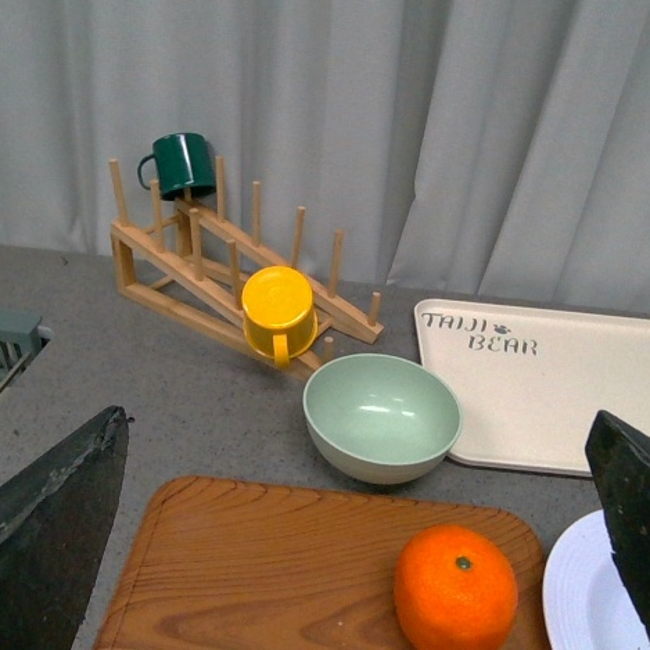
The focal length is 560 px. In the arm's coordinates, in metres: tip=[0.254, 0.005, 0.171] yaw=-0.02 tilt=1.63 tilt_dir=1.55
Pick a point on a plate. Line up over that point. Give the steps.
Plate: pixel (574, 606)
Going straight down, the gripper lands: below the image
Gap right in the image ≈ 0.180 m
Gap up in the image ≈ 0.160 m
Image right, in the arm's axes = (cos(yaw), sin(yaw)) = (cos(-0.02), sin(-0.02)) = (1.000, -0.020)
Image up, in the arm's axes = (-sin(yaw), cos(yaw)) = (0.020, 1.000)
Move = gap right · image right + gap up · image up = 0.180 · (1.000, -0.020) + 0.160 · (0.020, 1.000) = (0.183, 0.156) m
Target = tip + move = (0.254, 0.005) + (0.183, 0.156) = (0.437, 0.161) m
Length of the move = √(0.183² + 0.156²) = 0.240 m
Lined up before moving (within 0.02 m)? 0.240 ≥ 0.02, so no
